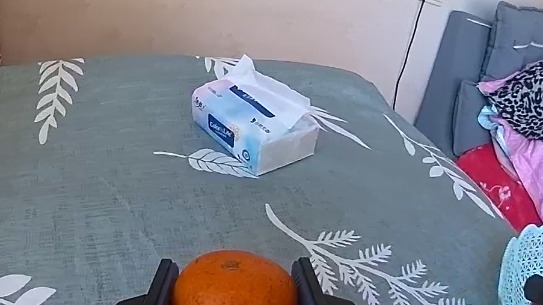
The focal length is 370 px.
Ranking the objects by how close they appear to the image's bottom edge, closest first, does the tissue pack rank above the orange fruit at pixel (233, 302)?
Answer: no
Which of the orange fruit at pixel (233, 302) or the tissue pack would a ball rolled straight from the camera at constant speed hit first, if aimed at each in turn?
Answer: the orange fruit
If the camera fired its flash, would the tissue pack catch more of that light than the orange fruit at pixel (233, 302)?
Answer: no
